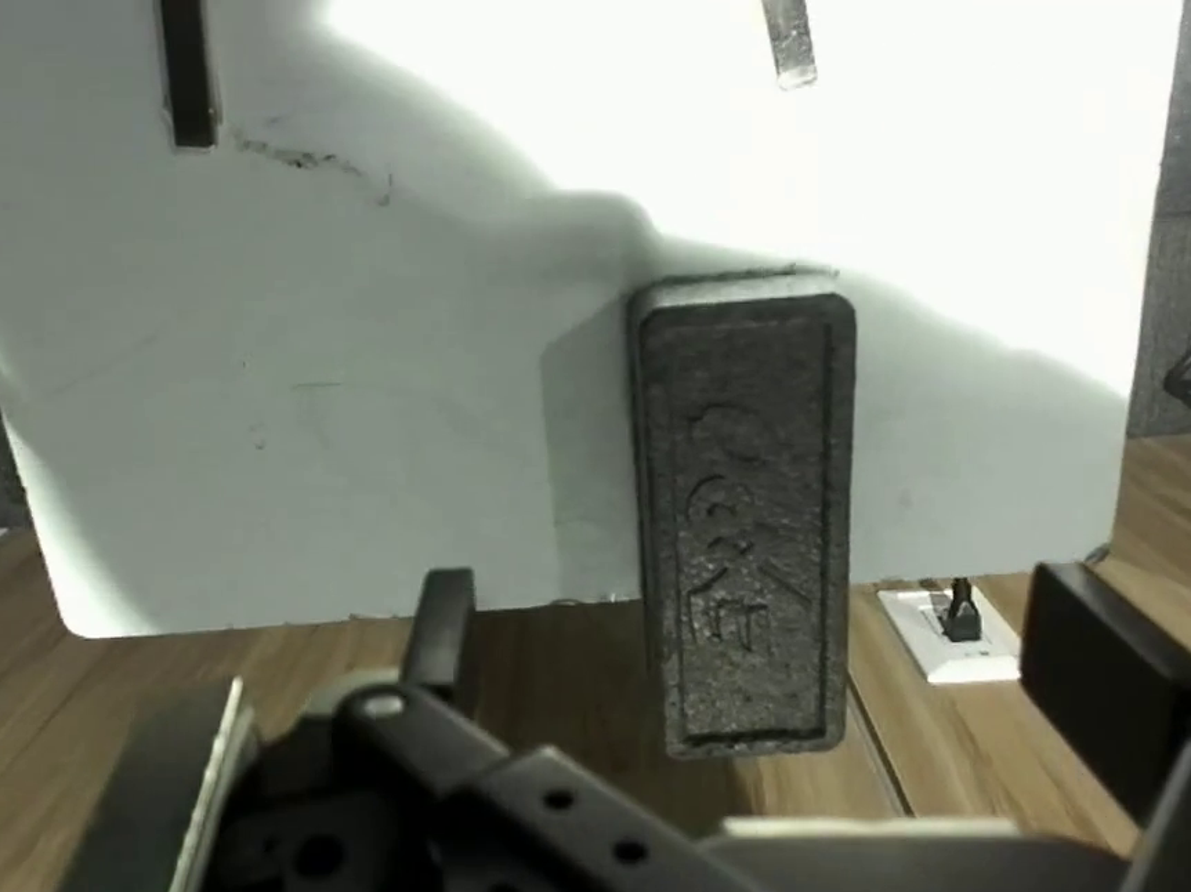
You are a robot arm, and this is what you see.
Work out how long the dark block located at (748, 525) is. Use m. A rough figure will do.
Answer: 0.12 meters, roughly.
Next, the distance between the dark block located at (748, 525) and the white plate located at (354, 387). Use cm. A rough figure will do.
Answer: My estimate is 11 centimeters.
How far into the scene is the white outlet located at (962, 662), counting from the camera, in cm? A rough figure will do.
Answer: Roughly 76 centimeters.
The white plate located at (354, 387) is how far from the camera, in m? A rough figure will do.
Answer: Roughly 0.27 meters from the viewpoint.
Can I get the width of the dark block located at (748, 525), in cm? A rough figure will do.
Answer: Maybe 5 centimeters.
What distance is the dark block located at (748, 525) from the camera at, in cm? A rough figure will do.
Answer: The dark block located at (748, 525) sits about 25 centimeters away.
